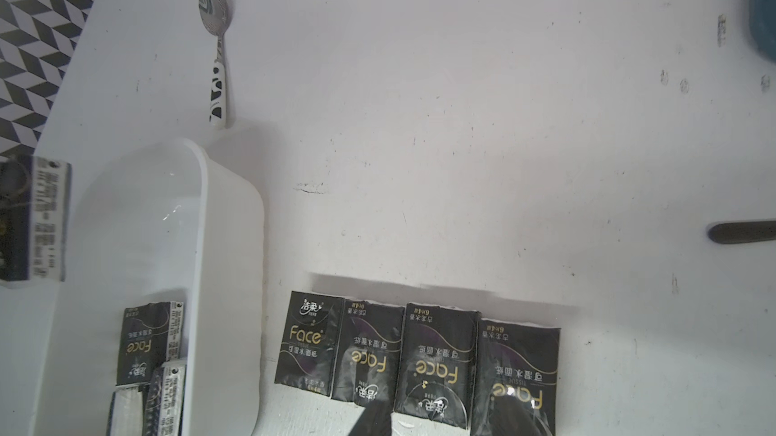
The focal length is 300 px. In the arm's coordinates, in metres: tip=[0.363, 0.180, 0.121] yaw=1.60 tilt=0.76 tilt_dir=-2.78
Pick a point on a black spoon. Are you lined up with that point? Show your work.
Black spoon: pixel (767, 231)
Spot straight below the gripper: (467, 365)
Offset right in the image ≈ 0.159 m
Offset up in the image ≈ 0.067 m
Image right, in the arm's axes = (cos(yaw), sin(yaw)) = (cos(1.60), sin(1.60)) = (-0.029, 1.000)
Image up, in the arm's axes = (-sin(yaw), cos(yaw)) = (-1.000, -0.029)
Move = offset right × image right + offset up × image up = 0.159 × (-0.029, 1.000) + 0.067 × (-1.000, -0.029) = (-0.072, 0.157) m
Goal = tip + move = (0.363, 0.180) + (-0.072, 0.157) = (0.291, 0.337) m
Distance to move = √((-0.072)² + 0.157²) = 0.173 m
Lined up (within 0.02 m)? 0.173 ≥ 0.02, so no
